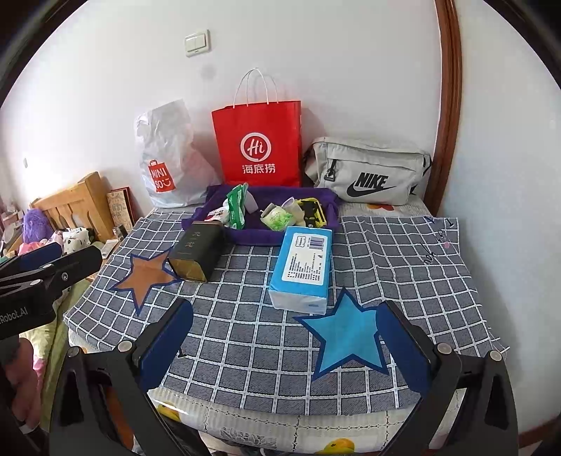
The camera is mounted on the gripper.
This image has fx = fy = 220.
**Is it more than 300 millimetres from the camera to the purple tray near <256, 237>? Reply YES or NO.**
YES

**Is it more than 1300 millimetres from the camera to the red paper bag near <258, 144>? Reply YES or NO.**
NO

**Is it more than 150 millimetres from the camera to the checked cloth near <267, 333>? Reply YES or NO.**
YES

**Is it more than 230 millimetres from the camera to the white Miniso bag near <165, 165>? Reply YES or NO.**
YES

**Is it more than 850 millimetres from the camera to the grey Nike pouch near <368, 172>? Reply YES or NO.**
NO

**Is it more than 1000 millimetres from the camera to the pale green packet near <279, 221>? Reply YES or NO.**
NO

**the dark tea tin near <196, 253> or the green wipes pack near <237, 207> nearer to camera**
the dark tea tin

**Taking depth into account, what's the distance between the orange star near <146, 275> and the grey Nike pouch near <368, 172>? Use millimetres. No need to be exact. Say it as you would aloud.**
six hundred thirteen millimetres

